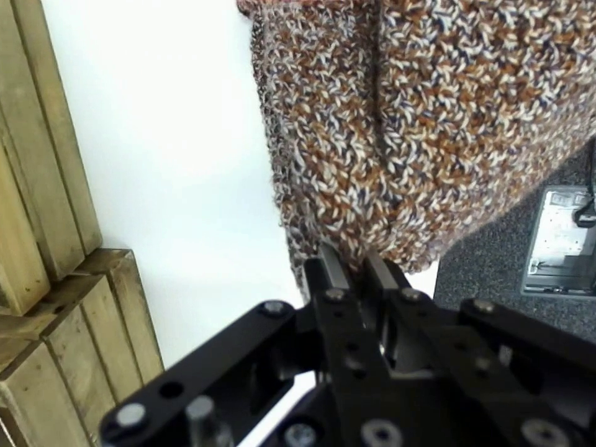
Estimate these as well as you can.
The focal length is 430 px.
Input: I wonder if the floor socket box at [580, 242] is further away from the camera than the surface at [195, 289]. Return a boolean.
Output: True
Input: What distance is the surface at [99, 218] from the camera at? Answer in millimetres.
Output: 478 millimetres.
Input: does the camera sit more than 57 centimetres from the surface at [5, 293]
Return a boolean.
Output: False
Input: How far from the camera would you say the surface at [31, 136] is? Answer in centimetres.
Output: 37.2 centimetres.
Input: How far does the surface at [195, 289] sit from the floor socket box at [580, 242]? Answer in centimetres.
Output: 111.9 centimetres.
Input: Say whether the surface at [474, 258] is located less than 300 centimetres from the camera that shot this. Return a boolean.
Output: True
